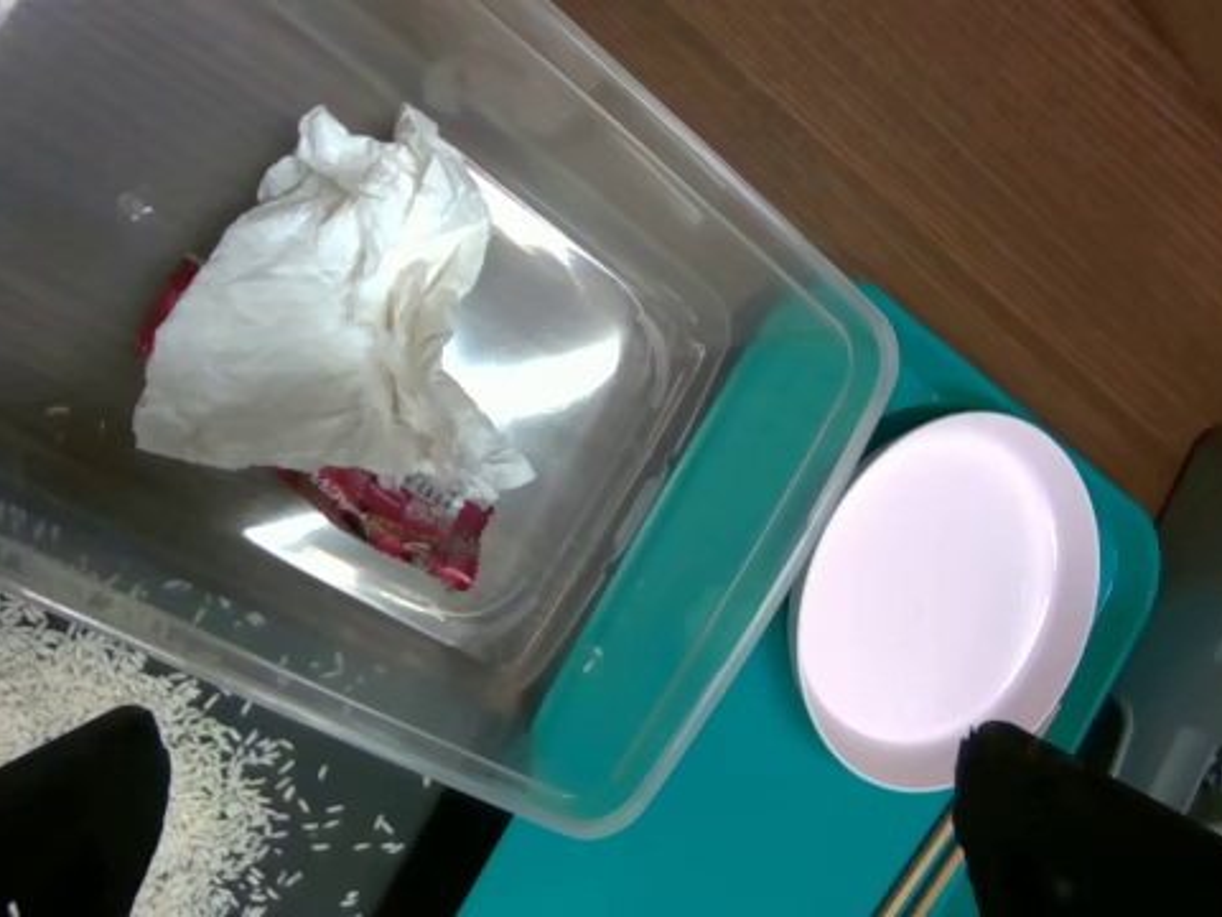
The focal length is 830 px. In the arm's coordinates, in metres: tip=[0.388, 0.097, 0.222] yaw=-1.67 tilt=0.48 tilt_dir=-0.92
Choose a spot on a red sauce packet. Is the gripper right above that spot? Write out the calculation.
Red sauce packet: at (413, 520)
Spot straight below the gripper: (361, 490)
Offset right in the image ~ 0.017 m
Offset up in the image ~ -0.012 m
Image right, in the arm's axes = (cos(yaw), sin(yaw)) = (cos(-1.67), sin(-1.67)) = (-0.099, -0.995)
Image up, in the arm's axes = (-sin(yaw), cos(yaw)) = (0.995, -0.099)
Move = offset right * image right + offset up * image up = 0.017 * (-0.099, -0.995) + (-0.012) * (0.995, -0.099) = (-0.014, -0.016) m
New position = tip + move = (0.388, 0.097) + (-0.014, -0.016) = (0.374, 0.081) m
Length of the move = sqrt((-0.014)**2 + (-0.016)**2) = 0.021 m
Lined up (within 0.02 m)? 0.021 >= 0.02, so no
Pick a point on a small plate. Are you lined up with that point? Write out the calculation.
Small plate: at (945, 599)
Spot straight below the gripper: (361, 490)
Offset right in the image ~ 0.291 m
Offset up in the image ~ -0.080 m
Image right, in the arm's axes = (cos(yaw), sin(yaw)) = (cos(-1.67), sin(-1.67)) = (-0.099, -0.995)
Image up, in the arm's axes = (-sin(yaw), cos(yaw)) = (0.995, -0.099)
Move = offset right * image right + offset up * image up = 0.291 * (-0.099, -0.995) + (-0.080) * (0.995, -0.099) = (-0.108, -0.282) m
New position = tip + move = (0.388, 0.097) + (-0.108, -0.282) = (0.280, -0.185) m
Length of the move = sqrt((-0.108)**2 + (-0.282)**2) = 0.302 m
Lined up (within 0.02 m)? 0.302 >= 0.02, so no
